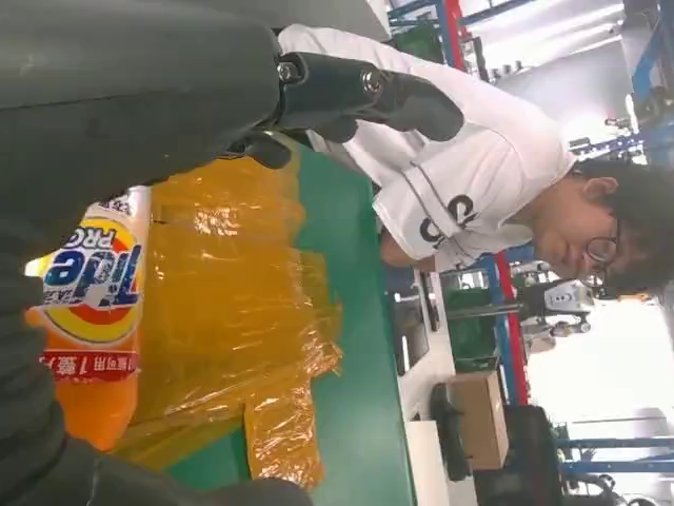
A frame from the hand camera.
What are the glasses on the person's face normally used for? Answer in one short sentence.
They are normally worn to help someone see more clearly.

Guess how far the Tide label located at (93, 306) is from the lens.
By my estimate, the Tide label located at (93, 306) is 22.9 centimetres from the camera.

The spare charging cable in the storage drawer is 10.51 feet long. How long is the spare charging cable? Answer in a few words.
10.51 feet

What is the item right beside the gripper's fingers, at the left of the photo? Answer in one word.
Bottle

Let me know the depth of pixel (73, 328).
The distance between the lens and pixel (73, 328) is 22.1 centimetres.

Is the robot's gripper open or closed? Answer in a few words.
It looks open.

